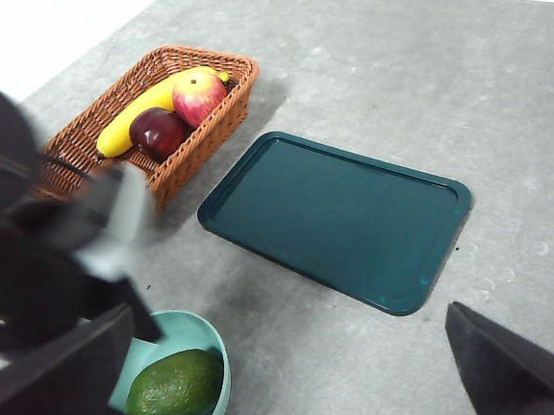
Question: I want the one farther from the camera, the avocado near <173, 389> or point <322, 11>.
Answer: Point <322, 11> is further away.

